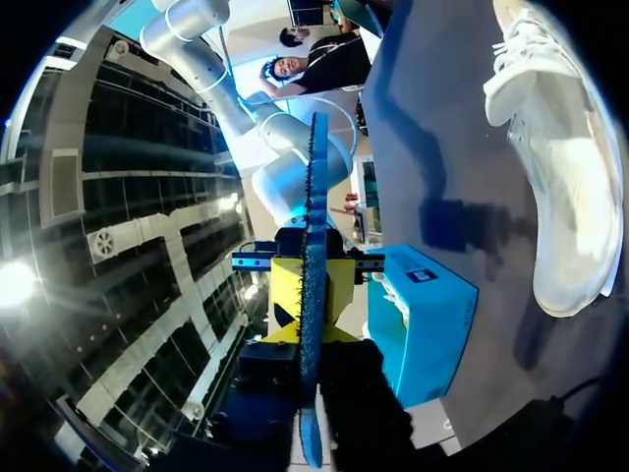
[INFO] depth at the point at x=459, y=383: 274 millimeters
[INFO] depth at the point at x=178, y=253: 4377 millimeters
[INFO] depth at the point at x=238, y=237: 6949 millimeters
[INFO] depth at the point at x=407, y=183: 538 millimeters
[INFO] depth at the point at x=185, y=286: 4464 millimeters
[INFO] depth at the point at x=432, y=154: 364 millimeters
